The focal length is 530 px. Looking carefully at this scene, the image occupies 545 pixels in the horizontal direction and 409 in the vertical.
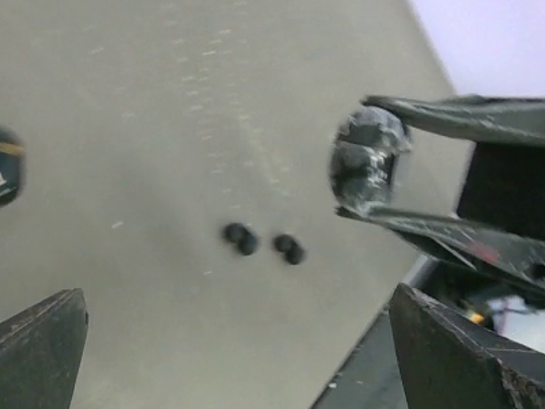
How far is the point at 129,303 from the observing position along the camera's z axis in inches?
12.46

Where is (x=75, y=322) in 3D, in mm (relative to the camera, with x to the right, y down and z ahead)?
(-53, 32, 138)

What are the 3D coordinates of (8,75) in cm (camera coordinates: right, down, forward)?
(-15.6, -7.6, 30.6)

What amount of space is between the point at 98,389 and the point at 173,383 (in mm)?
50

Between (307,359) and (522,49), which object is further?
(522,49)

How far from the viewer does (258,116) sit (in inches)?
17.72

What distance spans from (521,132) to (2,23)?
28.9 centimetres

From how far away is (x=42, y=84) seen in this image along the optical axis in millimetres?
320

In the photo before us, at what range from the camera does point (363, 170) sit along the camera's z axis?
0.623 ft

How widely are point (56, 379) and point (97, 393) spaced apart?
0.181 m

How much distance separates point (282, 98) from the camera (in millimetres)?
478

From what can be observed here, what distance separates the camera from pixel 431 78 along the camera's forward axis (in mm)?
703

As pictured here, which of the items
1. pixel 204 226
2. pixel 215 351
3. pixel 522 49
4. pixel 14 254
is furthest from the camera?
pixel 522 49

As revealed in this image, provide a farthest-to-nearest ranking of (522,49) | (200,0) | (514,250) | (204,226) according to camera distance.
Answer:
(522,49)
(200,0)
(204,226)
(514,250)

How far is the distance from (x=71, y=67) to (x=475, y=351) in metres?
0.314

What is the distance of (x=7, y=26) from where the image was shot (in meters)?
0.315

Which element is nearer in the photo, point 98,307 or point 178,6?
point 98,307

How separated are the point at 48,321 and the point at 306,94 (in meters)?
0.416

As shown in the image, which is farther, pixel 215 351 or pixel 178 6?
pixel 178 6

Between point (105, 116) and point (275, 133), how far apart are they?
15.9 centimetres

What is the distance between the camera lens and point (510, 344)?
0.103 metres

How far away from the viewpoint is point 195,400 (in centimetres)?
32.8

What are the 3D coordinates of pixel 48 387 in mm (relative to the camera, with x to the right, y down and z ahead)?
(-52, 42, 117)
